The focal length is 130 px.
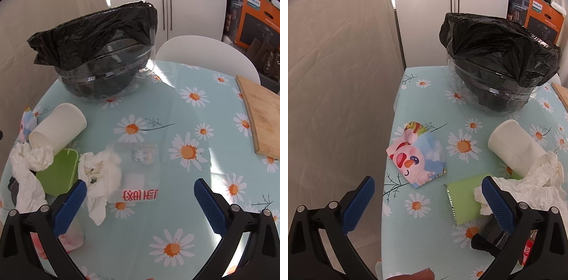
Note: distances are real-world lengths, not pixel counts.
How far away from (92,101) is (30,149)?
171mm

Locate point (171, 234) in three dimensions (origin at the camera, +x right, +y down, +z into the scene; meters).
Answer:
(0.044, 0.132, 0.147)

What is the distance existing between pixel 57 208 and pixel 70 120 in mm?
171

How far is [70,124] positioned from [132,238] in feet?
0.669

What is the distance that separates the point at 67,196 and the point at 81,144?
6.63 inches

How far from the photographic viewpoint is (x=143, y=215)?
0.165 meters

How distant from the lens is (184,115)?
24.2 centimetres

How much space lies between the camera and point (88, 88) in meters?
0.218

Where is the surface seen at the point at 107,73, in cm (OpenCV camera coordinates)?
(-5.5, -11.4, 20.2)

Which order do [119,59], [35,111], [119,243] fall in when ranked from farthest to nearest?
1. [35,111]
2. [119,59]
3. [119,243]

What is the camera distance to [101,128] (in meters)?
0.244

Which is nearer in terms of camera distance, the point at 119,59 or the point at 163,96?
the point at 119,59

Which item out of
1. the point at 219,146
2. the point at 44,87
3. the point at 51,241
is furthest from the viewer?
the point at 44,87

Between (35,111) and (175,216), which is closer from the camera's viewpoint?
(175,216)

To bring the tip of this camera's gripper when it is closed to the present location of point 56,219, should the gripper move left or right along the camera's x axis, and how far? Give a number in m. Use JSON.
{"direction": "left", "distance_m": 0.049}

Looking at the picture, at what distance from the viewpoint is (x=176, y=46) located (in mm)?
362

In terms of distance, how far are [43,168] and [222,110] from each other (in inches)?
13.63

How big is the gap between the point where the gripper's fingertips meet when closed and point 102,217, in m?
0.085

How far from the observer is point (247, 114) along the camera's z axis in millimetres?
231

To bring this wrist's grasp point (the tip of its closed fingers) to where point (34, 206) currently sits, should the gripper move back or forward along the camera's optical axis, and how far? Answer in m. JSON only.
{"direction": "back", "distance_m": 0.026}

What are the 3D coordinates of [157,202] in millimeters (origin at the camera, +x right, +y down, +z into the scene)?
(26, 89, 173)

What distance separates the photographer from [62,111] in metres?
0.201

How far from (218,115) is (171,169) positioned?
0.153 metres

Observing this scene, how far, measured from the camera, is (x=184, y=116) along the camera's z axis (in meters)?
0.240

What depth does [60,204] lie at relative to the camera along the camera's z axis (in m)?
0.067

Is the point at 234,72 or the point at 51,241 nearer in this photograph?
the point at 51,241

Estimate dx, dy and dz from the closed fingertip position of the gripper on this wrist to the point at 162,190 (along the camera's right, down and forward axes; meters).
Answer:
(0.033, 0.034, 0.053)
